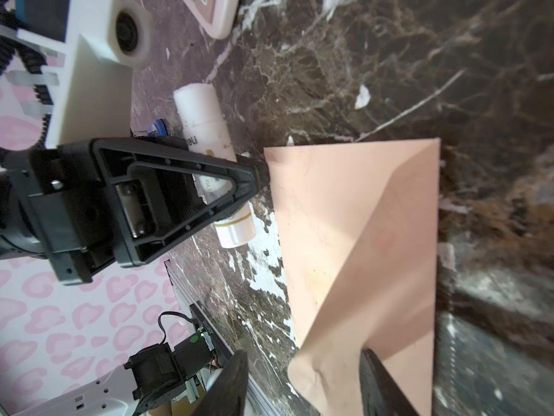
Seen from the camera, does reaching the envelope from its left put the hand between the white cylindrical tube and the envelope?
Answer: Yes.
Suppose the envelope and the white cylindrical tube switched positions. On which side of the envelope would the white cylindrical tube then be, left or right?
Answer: Right.
